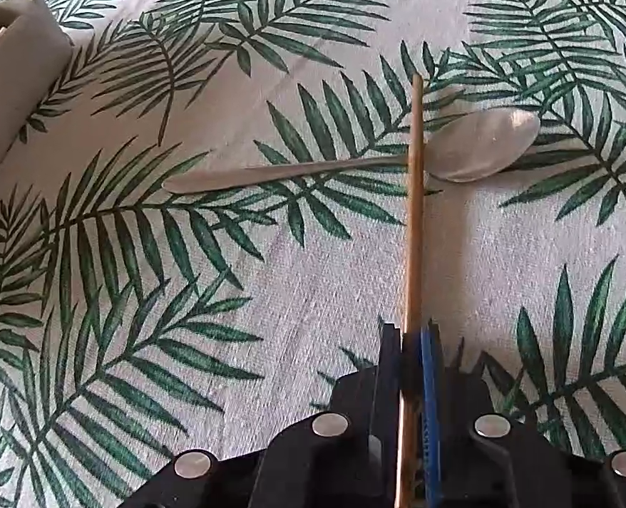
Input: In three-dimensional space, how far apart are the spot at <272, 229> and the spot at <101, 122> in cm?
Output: 12.4
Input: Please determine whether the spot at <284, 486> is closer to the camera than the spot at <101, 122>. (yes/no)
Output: yes
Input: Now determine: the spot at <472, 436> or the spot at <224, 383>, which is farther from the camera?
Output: spot at <224, 383>
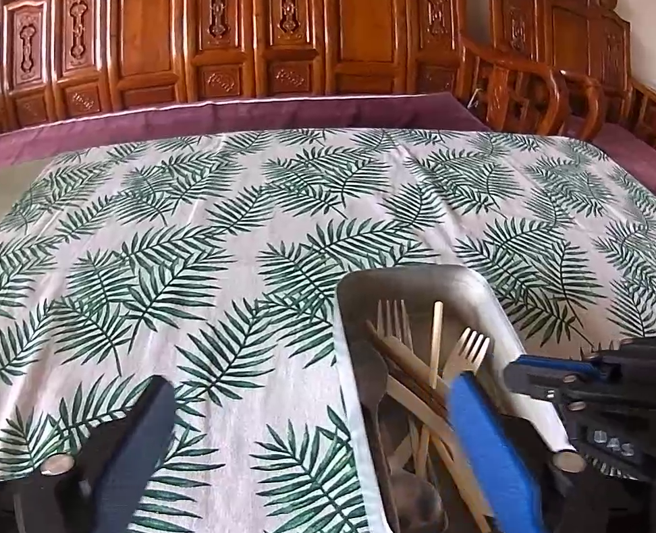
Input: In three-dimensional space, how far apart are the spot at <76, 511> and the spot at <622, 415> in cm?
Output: 18.6
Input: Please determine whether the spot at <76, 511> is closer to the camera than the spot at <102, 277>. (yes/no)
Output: yes
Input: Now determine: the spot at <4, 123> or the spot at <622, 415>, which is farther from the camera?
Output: spot at <4, 123>
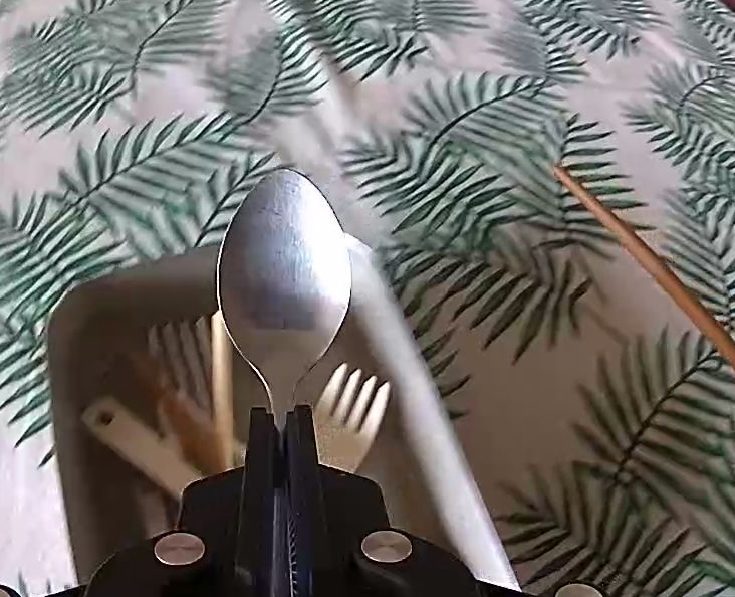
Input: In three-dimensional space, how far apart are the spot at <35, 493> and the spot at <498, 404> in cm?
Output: 19.6
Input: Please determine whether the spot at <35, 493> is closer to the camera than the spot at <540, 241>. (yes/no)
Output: yes
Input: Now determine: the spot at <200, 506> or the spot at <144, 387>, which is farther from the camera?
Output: spot at <144, 387>
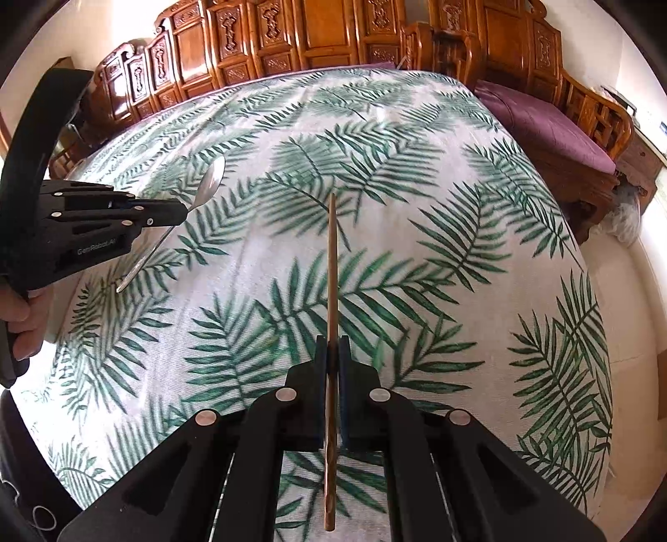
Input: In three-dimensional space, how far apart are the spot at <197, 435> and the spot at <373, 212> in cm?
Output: 18.0
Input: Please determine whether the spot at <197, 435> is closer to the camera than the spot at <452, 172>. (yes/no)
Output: yes
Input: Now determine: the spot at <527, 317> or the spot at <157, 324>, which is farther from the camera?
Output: spot at <157, 324>
